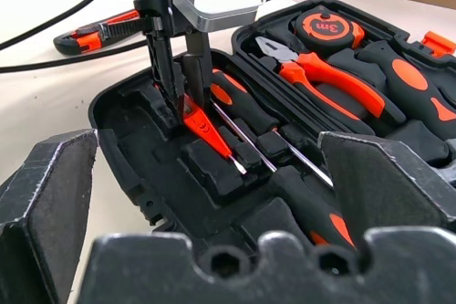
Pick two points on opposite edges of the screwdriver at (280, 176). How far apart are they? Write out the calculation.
Actual size ≈ 2.1 cm
Endpoints: (269, 188), (291, 166)
Size in pixels = √((291 − 269)² + (188 − 166)²) = 31 px
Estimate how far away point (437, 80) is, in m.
0.295
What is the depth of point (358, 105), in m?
0.289
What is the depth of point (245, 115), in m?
0.287
